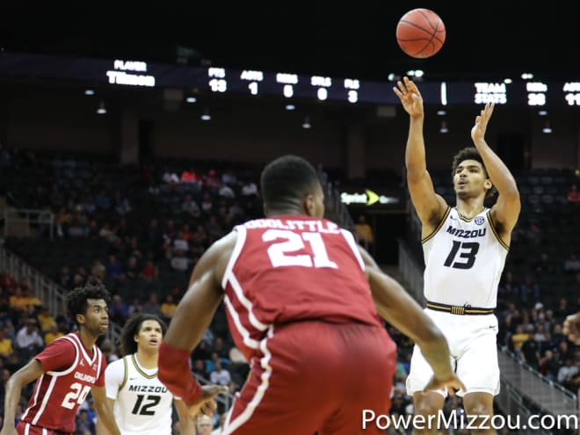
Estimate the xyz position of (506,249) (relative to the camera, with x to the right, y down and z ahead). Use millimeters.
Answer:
(1697, 248, 8008)

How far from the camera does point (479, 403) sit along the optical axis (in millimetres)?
7410

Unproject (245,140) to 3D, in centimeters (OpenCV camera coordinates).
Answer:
(-145, -253, 3344)

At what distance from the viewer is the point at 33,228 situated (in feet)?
84.6

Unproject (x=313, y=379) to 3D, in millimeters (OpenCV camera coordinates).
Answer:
(93, 646, 4086)

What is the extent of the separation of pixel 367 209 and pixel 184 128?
6.39m

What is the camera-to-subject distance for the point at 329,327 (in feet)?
13.8

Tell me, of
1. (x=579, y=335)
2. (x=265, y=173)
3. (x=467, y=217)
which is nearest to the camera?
(x=265, y=173)

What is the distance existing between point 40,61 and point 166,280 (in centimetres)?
759

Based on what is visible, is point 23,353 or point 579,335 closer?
point 579,335

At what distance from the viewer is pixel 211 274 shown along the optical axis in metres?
4.40

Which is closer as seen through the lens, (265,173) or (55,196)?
(265,173)

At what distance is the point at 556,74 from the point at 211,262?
28.9 meters

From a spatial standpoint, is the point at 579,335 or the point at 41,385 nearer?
the point at 579,335

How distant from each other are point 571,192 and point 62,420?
25.0 m

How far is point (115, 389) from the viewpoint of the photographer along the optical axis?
8.93m

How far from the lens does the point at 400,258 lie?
27797 millimetres

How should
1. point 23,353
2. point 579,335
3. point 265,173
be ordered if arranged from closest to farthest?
point 265,173, point 579,335, point 23,353

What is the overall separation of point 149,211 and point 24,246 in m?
4.47

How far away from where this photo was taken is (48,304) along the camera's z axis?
2128cm

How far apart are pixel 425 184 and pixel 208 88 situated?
20.3 metres

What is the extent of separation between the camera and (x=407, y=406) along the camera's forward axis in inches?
701

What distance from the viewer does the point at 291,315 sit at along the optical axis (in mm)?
4176
